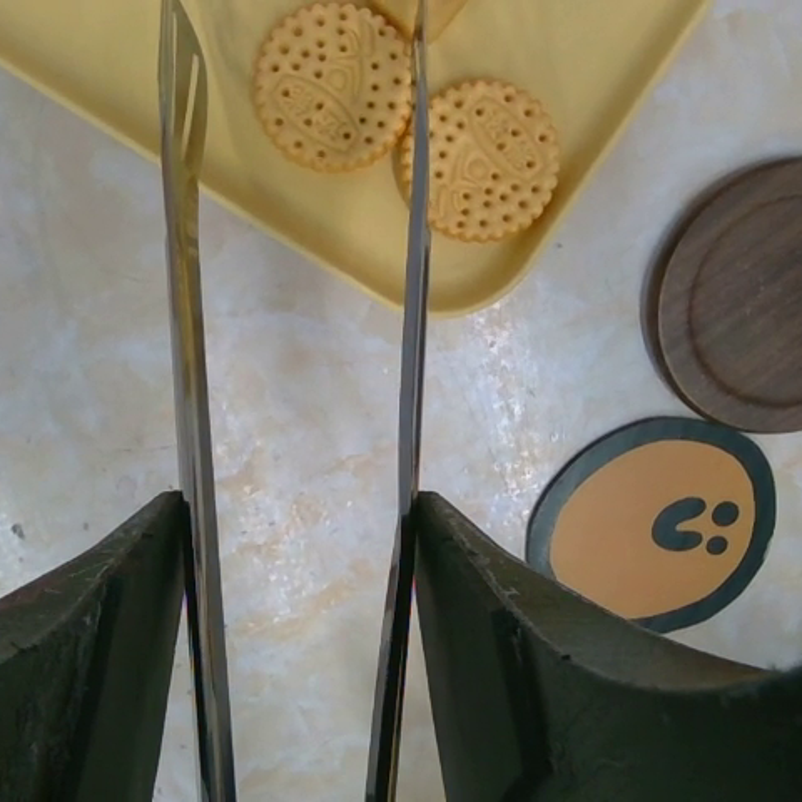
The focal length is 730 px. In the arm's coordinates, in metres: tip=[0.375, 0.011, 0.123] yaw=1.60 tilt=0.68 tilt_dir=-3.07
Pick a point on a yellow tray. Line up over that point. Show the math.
Yellow tray: pixel (582, 50)
Where the gripper would land: (316, 407)
Error right in the image: about 0.081 m
Error up in the image: about 0.114 m
Image right, in the arm's axes = (cos(yaw), sin(yaw)) = (cos(1.60), sin(1.60)) = (-0.029, 1.000)
Image up, in the arm's axes = (-sin(yaw), cos(yaw)) = (-1.000, -0.029)
Move = error right * image right + error up * image up = 0.081 * (-0.029, 1.000) + 0.114 * (-1.000, -0.029) = (-0.116, 0.078) m
New position = tip + move = (0.375, 0.011) + (-0.116, 0.078) = (0.259, 0.089) m
Length of the move = sqrt((-0.116)^2 + 0.078^2) = 0.140 m
Lined up already (within 0.02 m)? 0.140 >= 0.02, so no
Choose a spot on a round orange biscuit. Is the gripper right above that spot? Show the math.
Round orange biscuit: pixel (331, 65)
Where the gripper would land: (316, 407)
Error right in the image: about 0.005 m
Error up in the image: about 0.107 m
Image right, in the arm's axes = (cos(yaw), sin(yaw)) = (cos(1.60), sin(1.60)) = (-0.029, 1.000)
Image up, in the arm's axes = (-sin(yaw), cos(yaw)) = (-1.000, -0.029)
Move = error right * image right + error up * image up = 0.005 * (-0.029, 1.000) + 0.107 * (-1.000, -0.029) = (-0.107, 0.002) m
New position = tip + move = (0.375, 0.011) + (-0.107, 0.002) = (0.268, 0.013) m
Length of the move = sqrt((-0.107)^2 + 0.002^2) = 0.107 m
Lined up (within 0.02 m)? 0.107 >= 0.02, so no
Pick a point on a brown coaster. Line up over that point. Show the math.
Brown coaster: pixel (789, 288)
Where the gripper would land: (316, 407)
Error right in the image: about 0.154 m
Error up in the image: about 0.043 m
Image right, in the arm's axes = (cos(yaw), sin(yaw)) = (cos(1.60), sin(1.60)) = (-0.029, 1.000)
Image up, in the arm's axes = (-sin(yaw), cos(yaw)) = (-1.000, -0.029)
Move = error right * image right + error up * image up = 0.154 * (-0.029, 1.000) + 0.043 * (-1.000, -0.029) = (-0.047, 0.153) m
New position = tip + move = (0.375, 0.011) + (-0.047, 0.153) = (0.328, 0.164) m
Length of the move = sqrt((-0.047)^2 + 0.153^2) = 0.160 m
Lined up already (within 0.02 m)? 0.160 >= 0.02, so no
